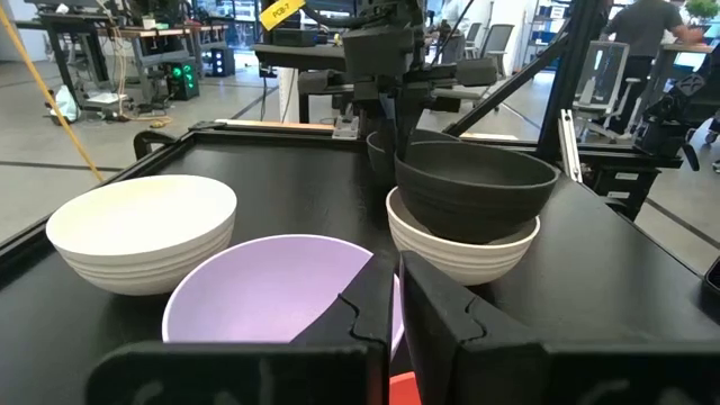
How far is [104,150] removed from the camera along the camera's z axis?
3.08 metres

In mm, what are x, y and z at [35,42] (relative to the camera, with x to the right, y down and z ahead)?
(-3998, -1997, 4409)

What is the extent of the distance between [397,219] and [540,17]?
5.42 m

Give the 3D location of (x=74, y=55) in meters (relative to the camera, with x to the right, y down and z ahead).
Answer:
(-3.190, -1.662, 3.989)

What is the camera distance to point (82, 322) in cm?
30.8

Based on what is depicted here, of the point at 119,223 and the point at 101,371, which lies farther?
the point at 119,223

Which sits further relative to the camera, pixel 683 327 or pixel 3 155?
pixel 3 155

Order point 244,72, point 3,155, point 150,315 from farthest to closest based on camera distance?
point 244,72
point 3,155
point 150,315

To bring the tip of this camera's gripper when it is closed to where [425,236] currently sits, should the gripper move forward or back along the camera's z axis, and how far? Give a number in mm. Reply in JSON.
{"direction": "forward", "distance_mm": 216}

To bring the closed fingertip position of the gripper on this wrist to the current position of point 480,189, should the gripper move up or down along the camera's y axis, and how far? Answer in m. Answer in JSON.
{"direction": "up", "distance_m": 0.032}

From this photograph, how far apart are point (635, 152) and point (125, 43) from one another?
16.552 feet

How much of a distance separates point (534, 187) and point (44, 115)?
4989 mm

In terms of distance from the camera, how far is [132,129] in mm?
3589

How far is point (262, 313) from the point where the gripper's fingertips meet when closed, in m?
0.22

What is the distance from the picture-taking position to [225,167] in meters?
0.62

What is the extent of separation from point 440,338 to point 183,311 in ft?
0.73

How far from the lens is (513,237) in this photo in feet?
1.12

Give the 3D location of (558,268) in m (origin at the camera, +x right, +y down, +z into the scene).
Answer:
(0.222, 0.071, 0.411)

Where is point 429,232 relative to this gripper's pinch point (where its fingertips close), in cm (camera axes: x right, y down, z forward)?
(5.5, 0.7, 25.0)

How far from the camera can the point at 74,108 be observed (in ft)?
12.14

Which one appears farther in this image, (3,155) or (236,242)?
(3,155)

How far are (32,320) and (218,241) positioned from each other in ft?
0.55

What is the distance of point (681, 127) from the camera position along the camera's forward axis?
27.80 inches

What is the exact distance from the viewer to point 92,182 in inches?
98.85

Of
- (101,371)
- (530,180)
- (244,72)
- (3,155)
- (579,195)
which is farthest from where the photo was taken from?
(244,72)

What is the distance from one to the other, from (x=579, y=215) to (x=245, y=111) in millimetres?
4070

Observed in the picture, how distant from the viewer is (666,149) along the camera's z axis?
72.8 cm
